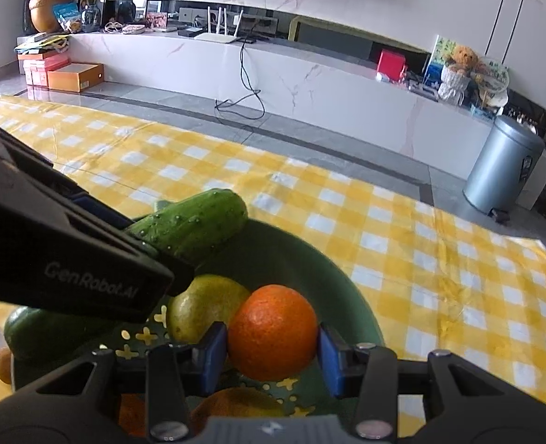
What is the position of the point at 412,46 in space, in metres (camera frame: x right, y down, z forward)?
(0.679, -0.875, 1.465)

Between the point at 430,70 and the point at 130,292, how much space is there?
1.779m

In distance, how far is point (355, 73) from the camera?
144.0 cm

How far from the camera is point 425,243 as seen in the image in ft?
1.245

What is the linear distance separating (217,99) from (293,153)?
0.592m

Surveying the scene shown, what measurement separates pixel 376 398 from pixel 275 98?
165.8cm

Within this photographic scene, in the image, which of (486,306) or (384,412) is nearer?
(384,412)

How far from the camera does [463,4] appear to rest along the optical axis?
1.237 meters

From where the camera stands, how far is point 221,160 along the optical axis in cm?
44.5

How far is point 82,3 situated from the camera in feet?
5.607

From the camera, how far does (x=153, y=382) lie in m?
0.070

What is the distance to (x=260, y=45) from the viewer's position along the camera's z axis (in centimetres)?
155.3

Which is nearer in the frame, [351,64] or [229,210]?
[229,210]

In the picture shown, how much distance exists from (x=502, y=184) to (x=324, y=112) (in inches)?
33.83

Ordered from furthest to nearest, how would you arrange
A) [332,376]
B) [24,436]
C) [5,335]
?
[5,335] → [332,376] → [24,436]

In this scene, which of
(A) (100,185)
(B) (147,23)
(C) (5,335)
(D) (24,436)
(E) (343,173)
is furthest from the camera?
(B) (147,23)

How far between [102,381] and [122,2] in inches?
96.25

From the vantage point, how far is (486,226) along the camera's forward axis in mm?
1231

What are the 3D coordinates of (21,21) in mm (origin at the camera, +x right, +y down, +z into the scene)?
(-1875, -1561, 1777)

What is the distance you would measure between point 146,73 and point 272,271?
1.831m

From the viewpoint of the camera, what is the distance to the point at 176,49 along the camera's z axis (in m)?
1.587

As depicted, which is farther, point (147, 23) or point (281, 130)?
point (147, 23)

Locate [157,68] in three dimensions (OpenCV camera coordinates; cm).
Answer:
(-60.9, -82.7, 166.8)
